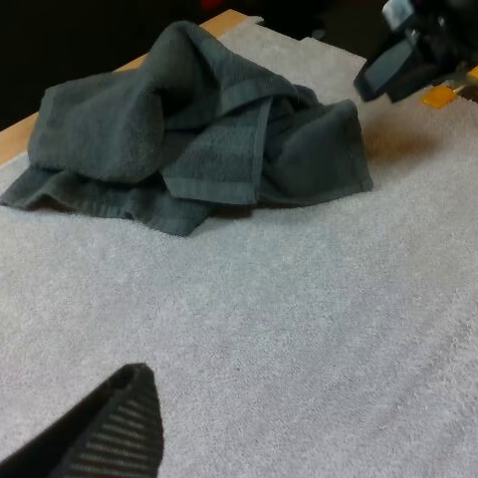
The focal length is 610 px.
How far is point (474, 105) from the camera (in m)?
0.660
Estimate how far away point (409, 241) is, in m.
0.524
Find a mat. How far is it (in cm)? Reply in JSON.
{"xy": [376, 280], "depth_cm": 49.5}
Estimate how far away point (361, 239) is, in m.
0.526
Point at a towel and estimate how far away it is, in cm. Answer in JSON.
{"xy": [198, 130], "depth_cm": 56.3}
